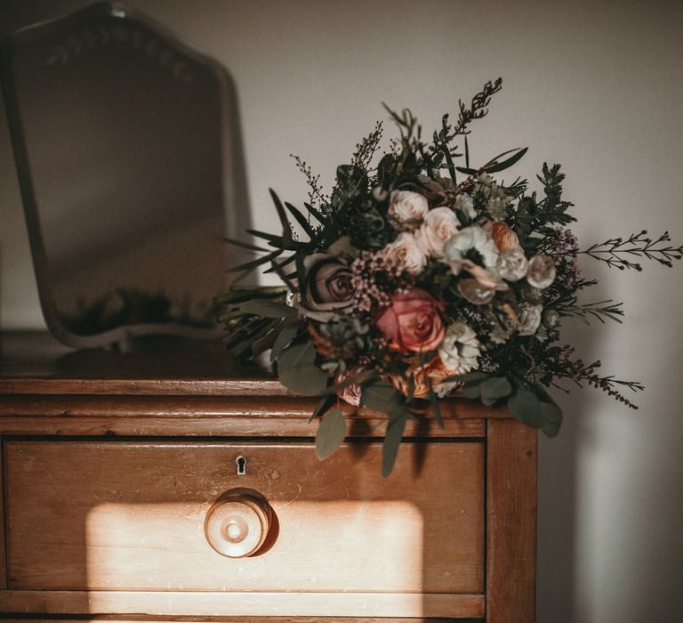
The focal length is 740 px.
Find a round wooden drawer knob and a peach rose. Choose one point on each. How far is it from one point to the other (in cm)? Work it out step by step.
Round wooden drawer knob: pixel (238, 522), depth ≈ 65.0 cm
Peach rose: pixel (429, 379), depth ≈ 63.2 cm
Gap in the image plane ≈ 21.0 cm
Depth gap = 65.0 - 63.2 = 1.8 cm
Total distance = √(gap in the image plane² + depth gap²) = √(21.0² + 1.8²) = 21.1 cm
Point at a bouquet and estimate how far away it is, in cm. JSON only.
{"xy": [428, 285], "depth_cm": 63.0}
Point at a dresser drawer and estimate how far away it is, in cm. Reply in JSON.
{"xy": [306, 500], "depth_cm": 67.1}
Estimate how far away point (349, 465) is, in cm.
66.8
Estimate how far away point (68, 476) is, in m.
0.677
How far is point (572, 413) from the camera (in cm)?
99.5
